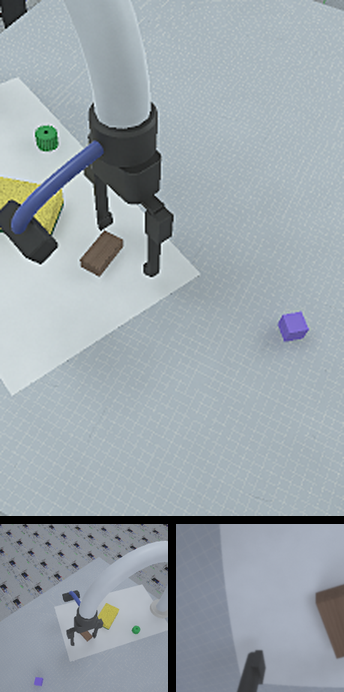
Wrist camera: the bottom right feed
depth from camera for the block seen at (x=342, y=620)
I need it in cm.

14.0

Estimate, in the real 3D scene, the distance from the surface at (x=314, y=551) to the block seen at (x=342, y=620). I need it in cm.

5.0

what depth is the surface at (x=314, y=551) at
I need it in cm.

13.8

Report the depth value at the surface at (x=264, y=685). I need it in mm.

213

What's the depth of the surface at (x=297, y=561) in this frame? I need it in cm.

14.4

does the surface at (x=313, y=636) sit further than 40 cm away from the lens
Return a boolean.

false

